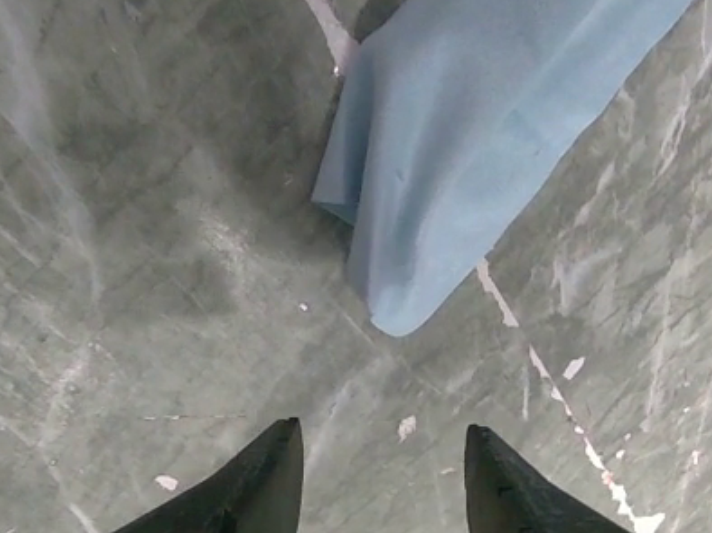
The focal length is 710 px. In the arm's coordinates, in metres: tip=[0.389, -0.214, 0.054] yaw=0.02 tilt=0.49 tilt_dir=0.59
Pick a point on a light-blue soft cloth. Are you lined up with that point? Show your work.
Light-blue soft cloth: at (528, 28)
Where the gripper would land: (327, 335)
Gap right in the image ≈ 0.045 m
Gap up in the image ≈ 0.071 m
Image right, in the arm's axes = (cos(yaw), sin(yaw)) = (cos(0.02), sin(0.02)) = (1.000, 0.020)
Image up, in the arm's axes = (-sin(yaw), cos(yaw)) = (-0.020, 1.000)
Move = gap right × image right + gap up × image up = 0.045 × (1.000, 0.020) + 0.071 × (-0.020, 1.000) = (0.044, 0.072) m
New position = tip + move = (0.389, -0.214) + (0.044, 0.072) = (0.433, -0.142) m
Length of the move = √(0.044² + 0.072²) = 0.084 m
Lined up (within 0.02 m)? 0.084 ≥ 0.02, so no
